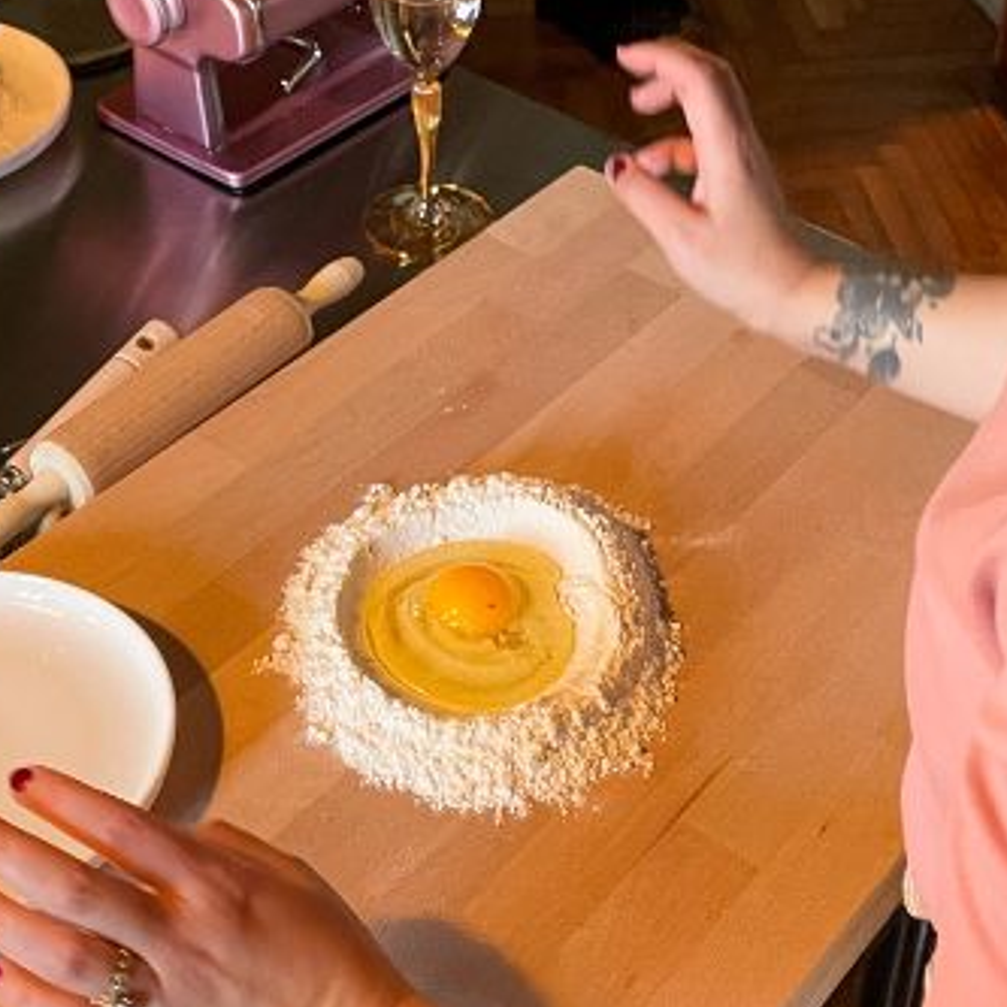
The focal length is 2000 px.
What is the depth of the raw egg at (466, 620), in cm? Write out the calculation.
Edges: (355, 630), (575, 630)
Real size ≈ 9.8 cm
Size in pixels = 575 − 355 = 220 px
Distance = focal length × real size ÷ size in pixels = 2000 × 9.8 ÷ 220 = 89.1 cm
